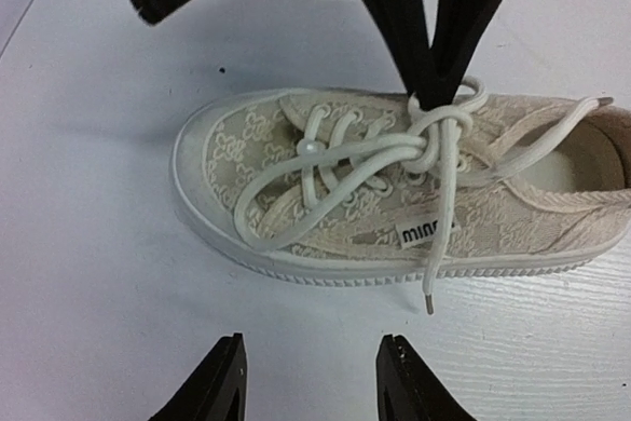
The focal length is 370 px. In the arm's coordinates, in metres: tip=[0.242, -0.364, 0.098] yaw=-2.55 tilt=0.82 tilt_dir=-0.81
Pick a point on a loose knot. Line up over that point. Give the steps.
Loose knot: pixel (447, 118)
Where the gripper would land: (350, 324)
Error right in the image ≈ 0.045 m
Error up in the image ≈ 0.074 m
Image right, in the arm's axes = (cos(yaw), sin(yaw)) = (cos(-2.55), sin(-2.55)) = (-0.830, -0.558)
Image up, in the arm's axes = (-sin(yaw), cos(yaw)) = (0.558, -0.830)
Move = error right * image right + error up * image up = 0.045 * (-0.830, -0.558) + 0.074 * (0.558, -0.830) = (0.004, -0.087) m
New position = tip + move = (0.242, -0.364) + (0.004, -0.087) = (0.246, -0.451) m
Distance to move = sqrt(0.004^2 + (-0.087)^2) = 0.087 m
Lined up before moving (within 0.02 m)? 0.087 >= 0.02, so no
